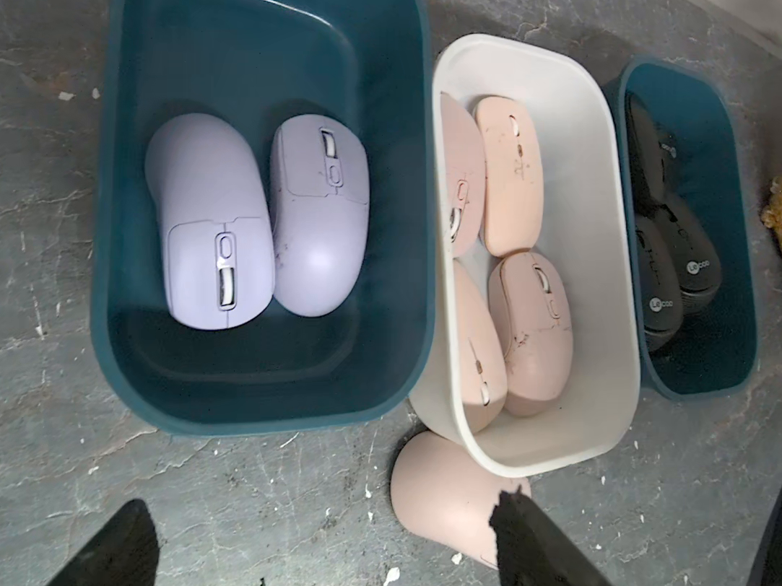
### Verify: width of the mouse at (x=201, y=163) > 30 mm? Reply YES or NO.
YES

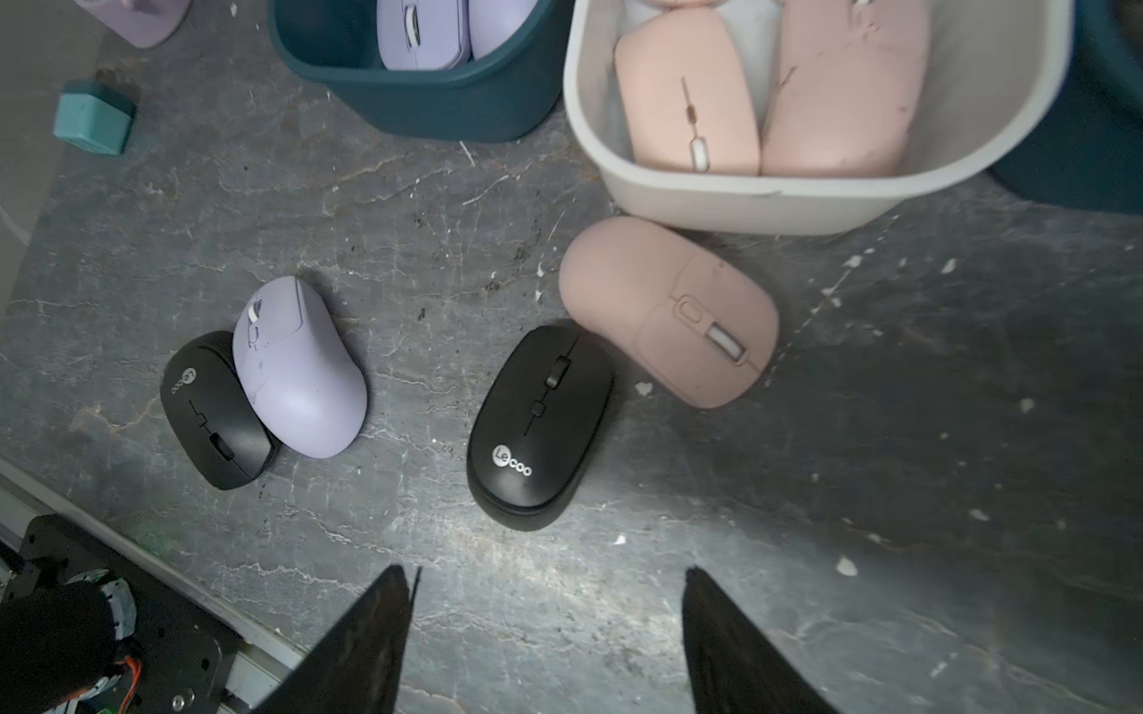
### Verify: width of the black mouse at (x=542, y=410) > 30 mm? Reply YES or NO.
YES

